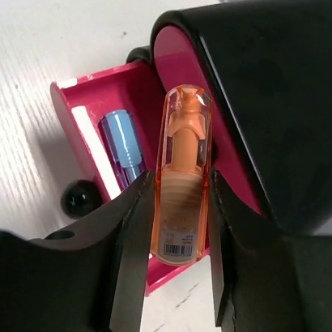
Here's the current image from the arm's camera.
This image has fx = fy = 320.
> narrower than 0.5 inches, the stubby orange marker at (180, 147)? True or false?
False.
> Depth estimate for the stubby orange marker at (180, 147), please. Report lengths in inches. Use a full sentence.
From the lens, the stubby orange marker at (180, 147) is about 5.6 inches away.
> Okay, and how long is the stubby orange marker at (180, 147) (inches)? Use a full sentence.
In real life, the stubby orange marker at (180, 147) is about 3.2 inches long.
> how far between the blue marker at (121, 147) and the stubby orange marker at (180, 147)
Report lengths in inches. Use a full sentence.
In the real scene, the blue marker at (121, 147) and the stubby orange marker at (180, 147) are separated by 5.2 inches, point to point.
